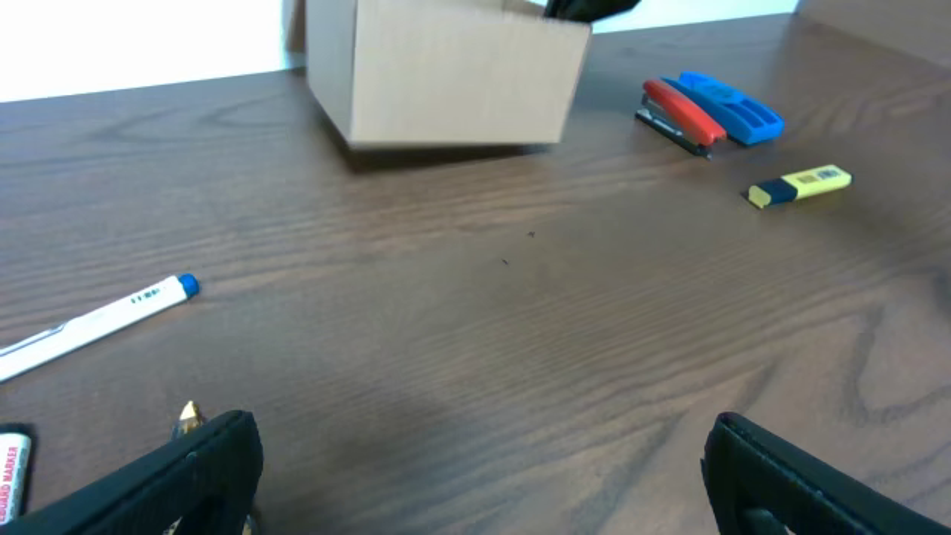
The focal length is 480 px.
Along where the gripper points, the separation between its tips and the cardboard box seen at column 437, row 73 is thirty centimetres.
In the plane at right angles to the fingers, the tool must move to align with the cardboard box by three centimetres to the left and five centimetres up.
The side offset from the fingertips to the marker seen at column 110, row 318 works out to twenty-one centimetres to the left.
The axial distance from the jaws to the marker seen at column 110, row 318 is sixteen centimetres.
